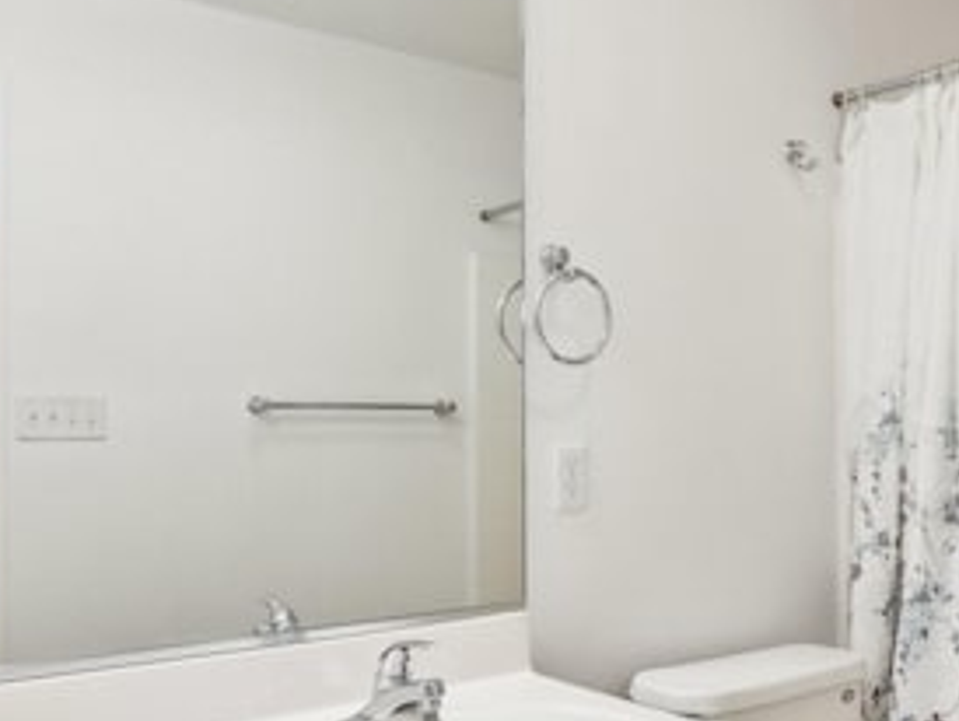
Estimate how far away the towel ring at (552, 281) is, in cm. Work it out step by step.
Edges: (569, 247), (569, 367)
Real size ≈ 20.1 cm
Size in the image = 367 - 247 = 120 px
Focal length ≈ 1050 px
Distance = focal length * real size / size in the image = 1050 * 20.1 / 120 = 175.9 cm
